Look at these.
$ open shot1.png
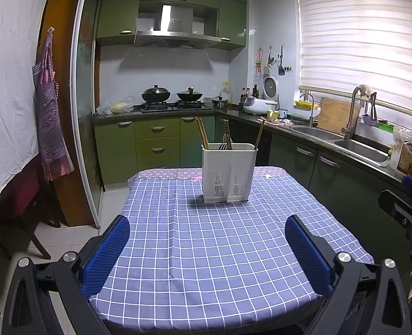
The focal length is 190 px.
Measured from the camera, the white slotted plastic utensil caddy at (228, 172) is 0.497 m away.
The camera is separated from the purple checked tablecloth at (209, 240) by 0.395 m.
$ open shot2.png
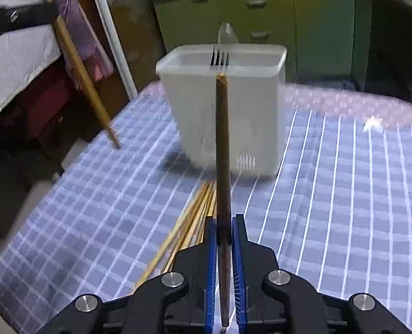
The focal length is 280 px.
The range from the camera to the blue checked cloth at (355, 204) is 0.299 m.
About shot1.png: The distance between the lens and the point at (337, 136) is 1.139 m.
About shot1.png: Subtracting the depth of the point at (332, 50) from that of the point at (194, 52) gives 0.994 m.
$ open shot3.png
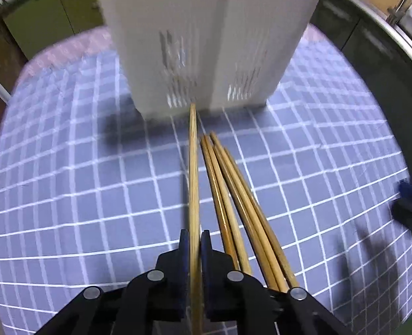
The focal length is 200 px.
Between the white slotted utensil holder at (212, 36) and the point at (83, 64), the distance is 0.215 m.
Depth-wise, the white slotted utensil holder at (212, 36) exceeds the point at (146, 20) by 0.022 m.
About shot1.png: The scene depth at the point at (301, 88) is 1.589 m.
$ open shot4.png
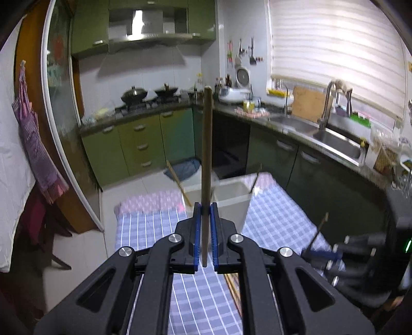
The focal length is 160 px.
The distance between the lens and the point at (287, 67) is 1.151 m.
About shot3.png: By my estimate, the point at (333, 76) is 0.251 m from the camera.
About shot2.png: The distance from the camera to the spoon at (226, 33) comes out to 0.297 m.
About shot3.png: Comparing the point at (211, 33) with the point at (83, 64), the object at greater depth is the point at (83, 64).
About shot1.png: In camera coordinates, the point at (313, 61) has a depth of 1.380 m.
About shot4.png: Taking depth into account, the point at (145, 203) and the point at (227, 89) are 1.389 m apart.
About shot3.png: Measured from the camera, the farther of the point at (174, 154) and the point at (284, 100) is the point at (284, 100).
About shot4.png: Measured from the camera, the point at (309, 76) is 1.004 m away.
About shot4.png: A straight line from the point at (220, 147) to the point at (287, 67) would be 1.084 m long.
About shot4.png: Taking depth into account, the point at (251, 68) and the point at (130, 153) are 1.635 m apart.
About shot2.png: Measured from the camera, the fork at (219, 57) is 0.318 m away.
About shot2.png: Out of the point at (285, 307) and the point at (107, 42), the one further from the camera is the point at (107, 42).
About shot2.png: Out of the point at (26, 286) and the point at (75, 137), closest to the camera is the point at (26, 286).
